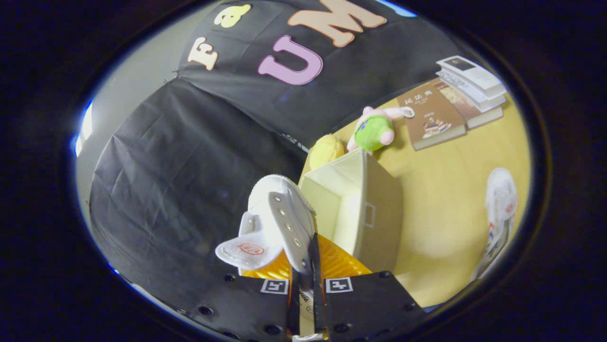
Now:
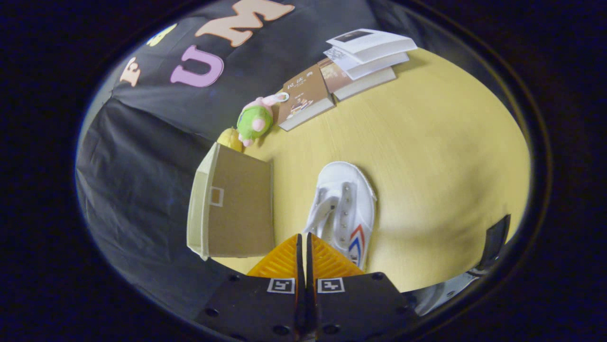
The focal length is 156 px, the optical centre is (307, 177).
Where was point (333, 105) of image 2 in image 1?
[464, 133]
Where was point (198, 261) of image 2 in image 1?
hidden
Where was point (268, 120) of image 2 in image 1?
[393, 134]
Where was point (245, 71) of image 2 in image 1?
[347, 76]
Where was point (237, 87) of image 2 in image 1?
[337, 92]
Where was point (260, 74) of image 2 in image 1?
[362, 83]
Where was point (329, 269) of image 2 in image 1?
on the gripper
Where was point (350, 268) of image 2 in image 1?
on the gripper
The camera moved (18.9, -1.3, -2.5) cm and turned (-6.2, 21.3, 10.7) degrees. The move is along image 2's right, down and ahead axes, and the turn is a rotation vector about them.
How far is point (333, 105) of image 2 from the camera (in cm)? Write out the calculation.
In image 1: (464, 133)
Lens distortion: too large to triangulate
Estimated depth ≈ 34.0 cm
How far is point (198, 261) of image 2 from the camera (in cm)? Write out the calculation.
In image 1: hidden, so can't triangulate
Estimated depth ≈ 59.2 cm
